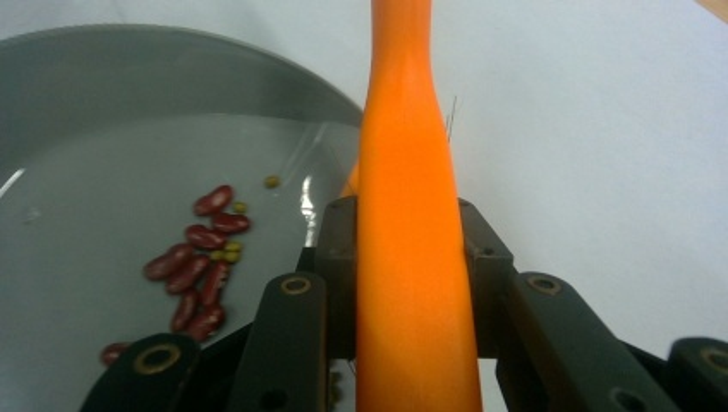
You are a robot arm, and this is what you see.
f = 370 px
* **the surface at 376,206 depth from viewpoint:** 3.3 in.
* **the surface at 493,278 distance to camera:** 3.0 in.
* **distant one of the surface at 316,302, the surface at 345,165:** The surface at 345,165.
* **depth to the surface at 557,315:** 2.4 in.
* **distance from camera to the surface at 546,86:** 7.5 in.
* **the surface at 224,330 distance to camera:** 5.1 in.
